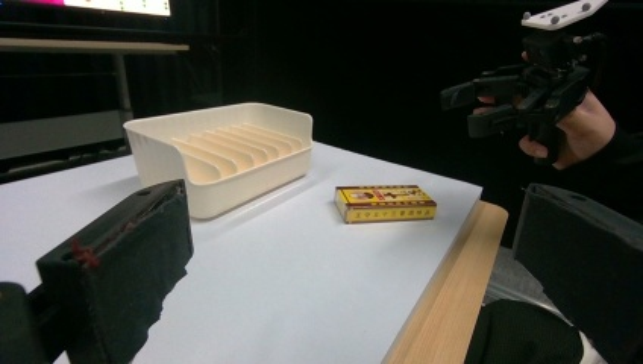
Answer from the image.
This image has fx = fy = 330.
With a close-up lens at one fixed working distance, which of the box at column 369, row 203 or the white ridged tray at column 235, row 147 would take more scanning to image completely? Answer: the white ridged tray
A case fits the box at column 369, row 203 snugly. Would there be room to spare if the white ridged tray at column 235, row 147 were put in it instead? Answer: no
